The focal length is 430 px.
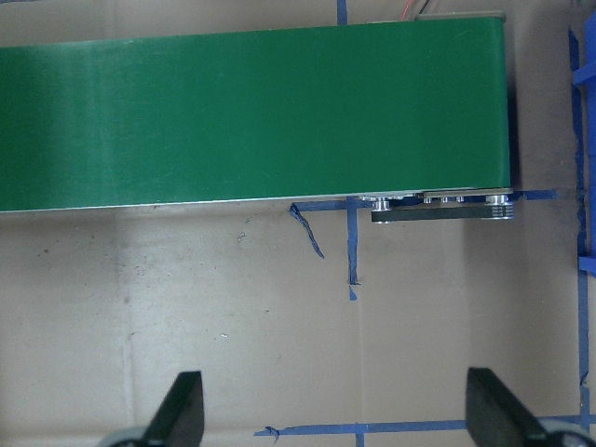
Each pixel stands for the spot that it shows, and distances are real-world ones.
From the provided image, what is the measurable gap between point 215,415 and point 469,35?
1.478 feet

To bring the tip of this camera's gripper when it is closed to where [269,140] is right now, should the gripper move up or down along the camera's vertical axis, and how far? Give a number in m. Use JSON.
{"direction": "up", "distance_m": 0.132}

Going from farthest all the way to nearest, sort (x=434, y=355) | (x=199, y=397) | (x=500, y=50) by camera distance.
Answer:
1. (x=434, y=355)
2. (x=500, y=50)
3. (x=199, y=397)

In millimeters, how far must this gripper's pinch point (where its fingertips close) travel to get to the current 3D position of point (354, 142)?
260

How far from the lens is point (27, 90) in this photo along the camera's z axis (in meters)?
0.39

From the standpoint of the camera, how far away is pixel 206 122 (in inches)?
15.24

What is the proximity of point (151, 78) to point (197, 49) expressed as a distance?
0.161 feet

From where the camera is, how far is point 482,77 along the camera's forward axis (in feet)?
1.24

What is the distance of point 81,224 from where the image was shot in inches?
18.33

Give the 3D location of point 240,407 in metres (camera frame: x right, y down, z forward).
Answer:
(-0.064, 0.198, 0.466)

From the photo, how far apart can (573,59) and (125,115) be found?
17.65 inches

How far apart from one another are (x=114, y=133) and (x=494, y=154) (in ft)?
1.11

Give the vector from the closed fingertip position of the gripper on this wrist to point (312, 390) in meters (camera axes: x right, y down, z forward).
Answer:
(0.002, 0.121, 0.303)

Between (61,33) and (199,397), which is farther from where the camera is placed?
(61,33)

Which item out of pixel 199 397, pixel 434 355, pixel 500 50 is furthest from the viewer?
pixel 434 355

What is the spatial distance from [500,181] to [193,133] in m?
0.27

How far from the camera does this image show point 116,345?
1.537ft

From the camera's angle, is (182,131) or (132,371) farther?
(132,371)

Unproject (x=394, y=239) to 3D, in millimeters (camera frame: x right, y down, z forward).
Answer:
(99, 17, 456)

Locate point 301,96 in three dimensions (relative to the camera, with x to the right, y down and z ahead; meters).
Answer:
(0.001, -0.113, 0.384)

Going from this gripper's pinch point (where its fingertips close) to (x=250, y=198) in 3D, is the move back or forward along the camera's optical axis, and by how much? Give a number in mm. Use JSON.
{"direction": "forward", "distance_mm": 228}

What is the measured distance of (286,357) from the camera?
0.46 metres

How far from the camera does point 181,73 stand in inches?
15.22

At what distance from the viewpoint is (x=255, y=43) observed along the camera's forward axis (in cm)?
38.3

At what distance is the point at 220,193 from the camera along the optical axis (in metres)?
0.39

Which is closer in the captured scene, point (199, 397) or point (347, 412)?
point (199, 397)

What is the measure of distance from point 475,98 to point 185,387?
0.35 meters
